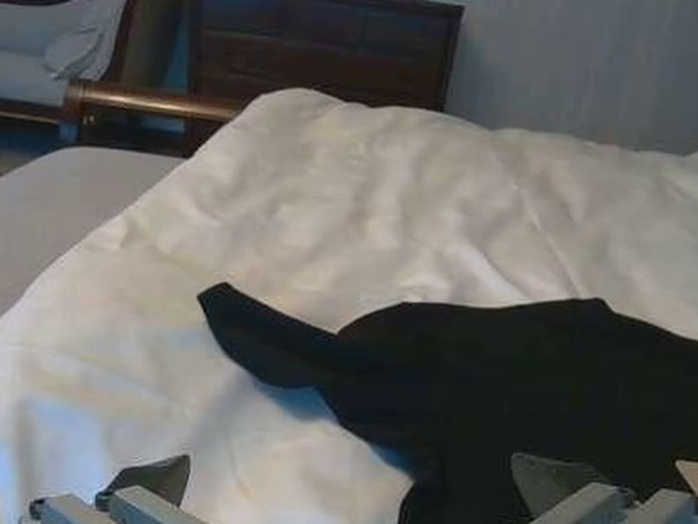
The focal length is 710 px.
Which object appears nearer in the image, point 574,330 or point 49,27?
point 574,330

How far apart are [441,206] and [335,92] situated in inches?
93.45

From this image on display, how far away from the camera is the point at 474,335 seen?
56.2 centimetres

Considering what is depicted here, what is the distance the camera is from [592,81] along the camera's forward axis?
3.63 metres

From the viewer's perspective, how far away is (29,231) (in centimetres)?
113.6

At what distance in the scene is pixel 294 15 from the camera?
3.10 metres

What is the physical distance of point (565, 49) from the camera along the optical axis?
358.5cm

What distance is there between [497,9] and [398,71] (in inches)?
28.86

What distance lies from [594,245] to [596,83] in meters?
3.04

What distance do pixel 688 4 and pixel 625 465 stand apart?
3637 millimetres

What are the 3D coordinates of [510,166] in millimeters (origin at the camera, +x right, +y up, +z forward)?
(273, 160, 1230)

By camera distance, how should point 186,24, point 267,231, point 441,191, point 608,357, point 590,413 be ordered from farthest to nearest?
1. point 186,24
2. point 441,191
3. point 267,231
4. point 608,357
5. point 590,413

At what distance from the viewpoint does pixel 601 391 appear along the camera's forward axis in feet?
1.69

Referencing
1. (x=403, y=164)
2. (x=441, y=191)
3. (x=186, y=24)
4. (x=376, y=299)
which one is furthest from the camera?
(x=186, y=24)

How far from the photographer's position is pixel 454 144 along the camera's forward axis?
4.249 ft

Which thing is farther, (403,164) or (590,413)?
(403,164)

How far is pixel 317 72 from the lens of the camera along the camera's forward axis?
3.17 metres

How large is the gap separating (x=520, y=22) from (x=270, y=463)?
11.517 feet

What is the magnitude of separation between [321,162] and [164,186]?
1.151 feet

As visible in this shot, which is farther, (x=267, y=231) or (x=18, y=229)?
(x=18, y=229)

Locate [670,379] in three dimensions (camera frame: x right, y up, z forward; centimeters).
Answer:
(24.9, -9.1, 55.6)

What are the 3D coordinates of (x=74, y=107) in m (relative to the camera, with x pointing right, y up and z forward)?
(-0.679, 0.382, 1.744)

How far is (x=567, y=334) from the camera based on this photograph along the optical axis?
1.928ft
